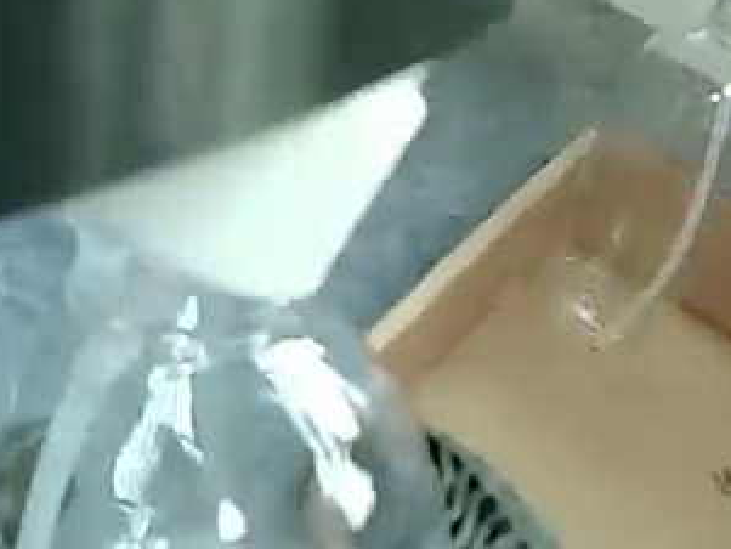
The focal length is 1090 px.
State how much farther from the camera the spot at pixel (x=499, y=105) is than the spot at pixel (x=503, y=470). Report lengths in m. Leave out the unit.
0.130
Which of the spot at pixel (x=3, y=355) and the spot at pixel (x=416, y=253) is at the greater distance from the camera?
spot at pixel (x=416, y=253)
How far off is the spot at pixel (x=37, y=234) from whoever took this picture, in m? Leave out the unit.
0.309
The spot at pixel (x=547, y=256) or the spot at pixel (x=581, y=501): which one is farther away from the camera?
spot at pixel (x=547, y=256)
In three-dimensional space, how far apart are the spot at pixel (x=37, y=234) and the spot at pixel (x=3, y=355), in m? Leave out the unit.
0.047
